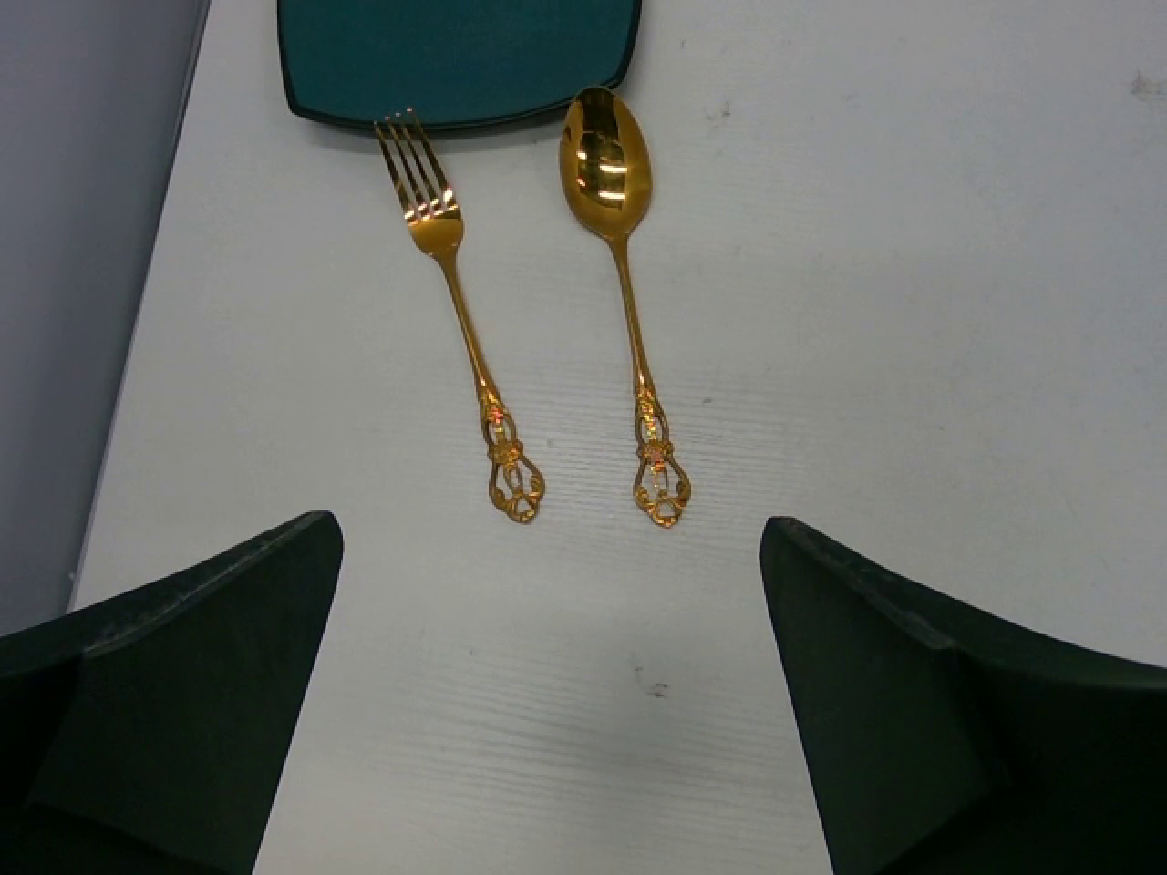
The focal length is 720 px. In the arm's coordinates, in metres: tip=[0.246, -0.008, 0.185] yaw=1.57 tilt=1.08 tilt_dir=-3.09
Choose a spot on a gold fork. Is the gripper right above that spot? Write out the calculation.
Gold fork: at (465, 329)
Spot straight below the gripper: (598, 560)
Gap right in the picture: about -0.063 m
Gap up in the picture: about 0.109 m
Picture right, in the arm's axes = (cos(yaw), sin(yaw)) = (cos(1.57), sin(1.57)) = (0.001, 1.000)
Picture up, in the arm's axes = (-sin(yaw), cos(yaw)) = (-1.000, 0.001)
Move = gap right * picture right + gap up * picture up = -0.063 * (0.001, 1.000) + 0.109 * (-1.000, 0.001) = (-0.109, -0.063) m
New position = tip + move = (0.246, -0.008) + (-0.109, -0.063) = (0.137, -0.071) m
Distance to move = sqrt((-0.109)^2 + (-0.063)^2) = 0.126 m
Lined up (within 0.02 m)? 0.126 >= 0.02, so no
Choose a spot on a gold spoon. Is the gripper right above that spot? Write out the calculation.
Gold spoon: at (620, 254)
Spot straight below the gripper: (598, 560)
Gap right in the picture: about 0.011 m
Gap up in the picture: about 0.143 m
Picture right, in the arm's axes = (cos(yaw), sin(yaw)) = (cos(1.57), sin(1.57)) = (0.001, 1.000)
Picture up, in the arm's axes = (-sin(yaw), cos(yaw)) = (-1.000, 0.001)
Move = gap right * picture right + gap up * picture up = 0.011 * (0.001, 1.000) + 0.143 * (-1.000, 0.001) = (-0.143, 0.011) m
New position = tip + move = (0.246, -0.008) + (-0.143, 0.011) = (0.103, 0.003) m
Distance to move = sqrt((-0.143)^2 + 0.011^2) = 0.143 m
Lined up (within 0.02 m)? 0.143 >= 0.02, so no
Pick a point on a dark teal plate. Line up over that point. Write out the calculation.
Dark teal plate: at (454, 53)
Spot straight below the gripper: (598, 560)
Gap right in the picture: about -0.069 m
Gap up in the picture: about 0.244 m
Picture right, in the arm's axes = (cos(yaw), sin(yaw)) = (cos(1.57), sin(1.57)) = (0.001, 1.000)
Picture up, in the arm's axes = (-sin(yaw), cos(yaw)) = (-1.000, 0.001)
Move = gap right * picture right + gap up * picture up = -0.069 * (0.001, 1.000) + 0.244 * (-1.000, 0.001) = (-0.244, -0.069) m
New position = tip + move = (0.246, -0.008) + (-0.244, -0.069) = (0.002, -0.077) m
Distance to move = sqrt((-0.244)^2 + (-0.069)^2) = 0.254 m
Lined up to begin with (within 0.02 m)? 0.254 >= 0.02, so no
